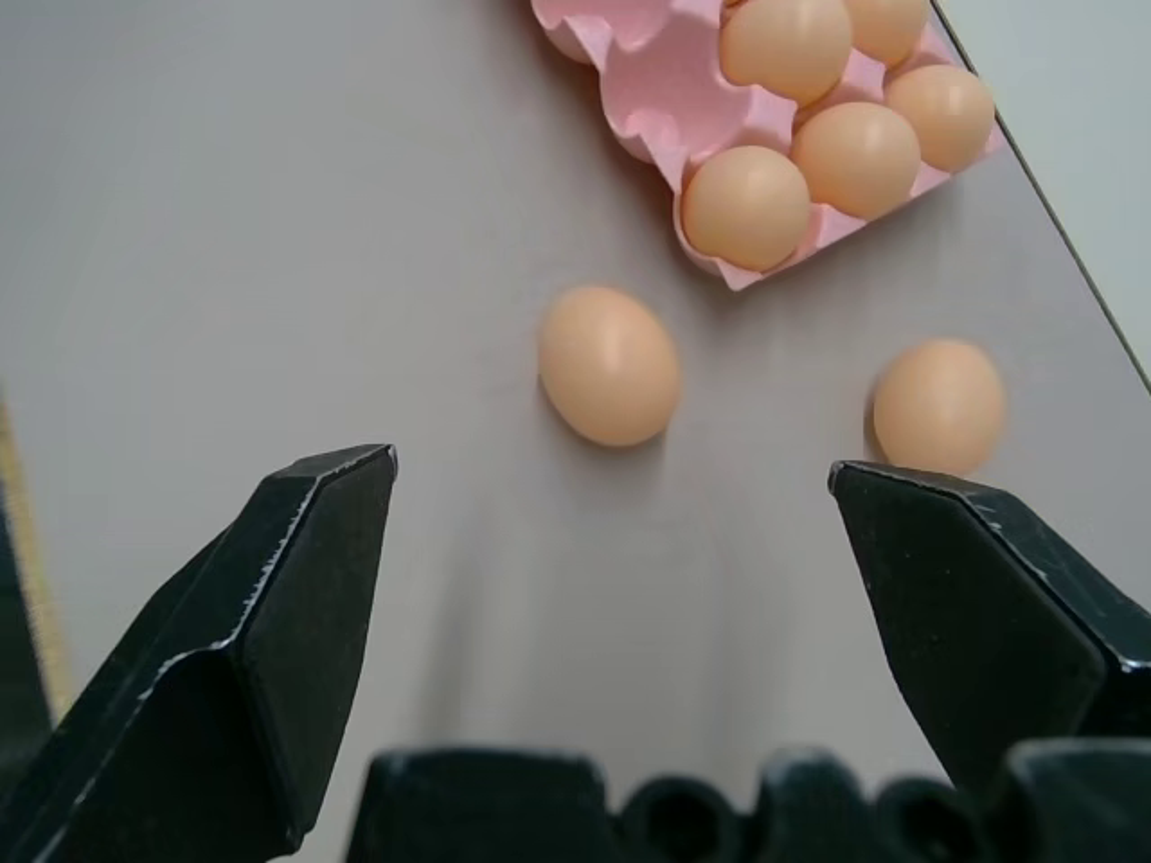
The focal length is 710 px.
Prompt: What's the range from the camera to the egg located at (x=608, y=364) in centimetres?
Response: 19.0 cm from the camera.

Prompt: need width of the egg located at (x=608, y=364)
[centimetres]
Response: Around 4.0 cm, I'd say.

